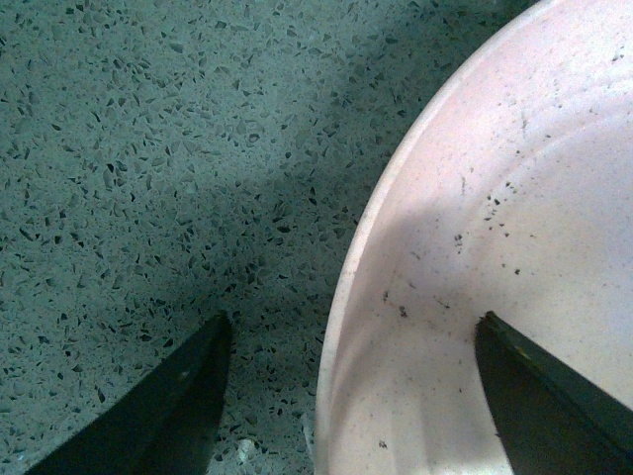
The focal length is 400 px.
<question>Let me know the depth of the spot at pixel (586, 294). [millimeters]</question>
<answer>110</answer>
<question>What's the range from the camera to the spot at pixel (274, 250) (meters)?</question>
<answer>0.106</answer>
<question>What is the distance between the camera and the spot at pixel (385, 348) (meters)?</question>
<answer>0.101</answer>
